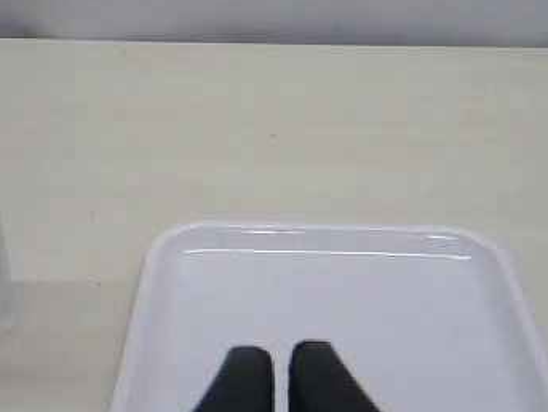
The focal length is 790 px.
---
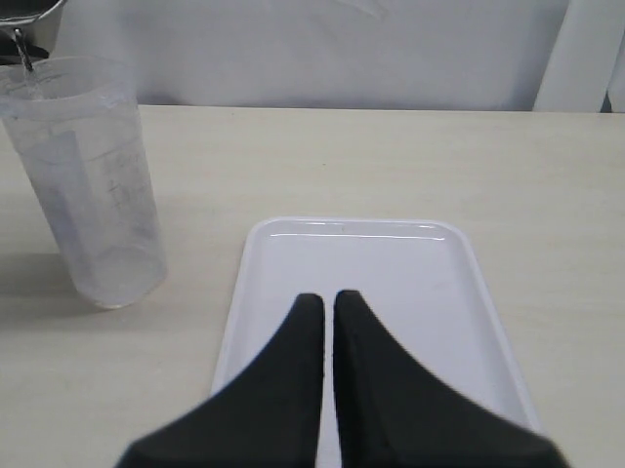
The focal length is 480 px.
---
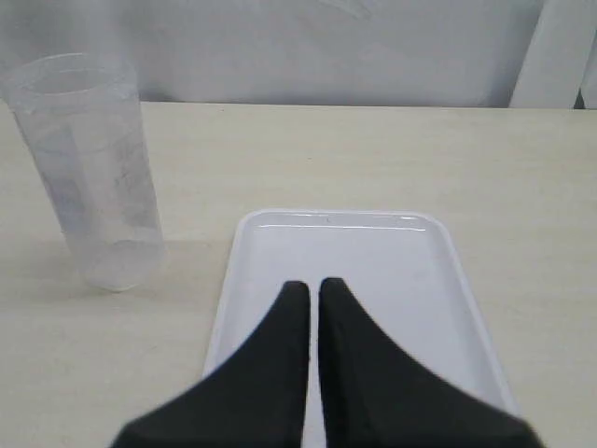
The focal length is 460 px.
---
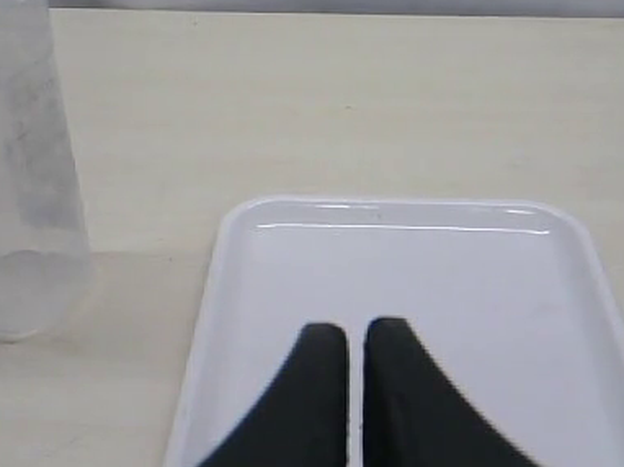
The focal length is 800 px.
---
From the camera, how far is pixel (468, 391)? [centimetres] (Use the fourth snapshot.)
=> 35.8
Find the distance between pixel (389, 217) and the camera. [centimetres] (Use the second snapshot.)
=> 47.5
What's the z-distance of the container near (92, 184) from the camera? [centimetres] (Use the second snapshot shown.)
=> 30.7
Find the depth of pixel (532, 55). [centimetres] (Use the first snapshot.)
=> 69.4
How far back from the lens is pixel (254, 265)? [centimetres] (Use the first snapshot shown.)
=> 43.7
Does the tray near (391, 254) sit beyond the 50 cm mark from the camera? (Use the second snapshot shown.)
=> No
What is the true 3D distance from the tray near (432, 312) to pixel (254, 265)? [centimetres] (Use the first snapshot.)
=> 9.9
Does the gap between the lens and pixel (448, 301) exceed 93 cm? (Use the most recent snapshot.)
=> No
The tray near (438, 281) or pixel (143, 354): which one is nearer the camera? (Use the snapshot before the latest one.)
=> pixel (143, 354)
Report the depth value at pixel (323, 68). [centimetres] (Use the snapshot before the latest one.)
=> 68.0
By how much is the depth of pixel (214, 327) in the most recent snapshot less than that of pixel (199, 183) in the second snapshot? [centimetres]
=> 14.2
